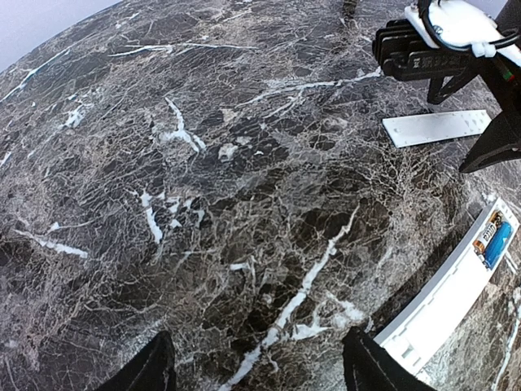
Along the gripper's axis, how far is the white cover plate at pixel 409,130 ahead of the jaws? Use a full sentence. The forward offset of the white cover plate at pixel 409,130 from the gripper's fingertips along the tool axis is 14.9 cm.
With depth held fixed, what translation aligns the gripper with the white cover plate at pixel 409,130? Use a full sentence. For a straight-on approach to the white cover plate at pixel 409,130, shift the end effector 12.8 cm right and 5.4 cm up.
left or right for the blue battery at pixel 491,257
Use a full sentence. Horizontally, the blue battery at pixel 491,257 is offset from the gripper to the right.
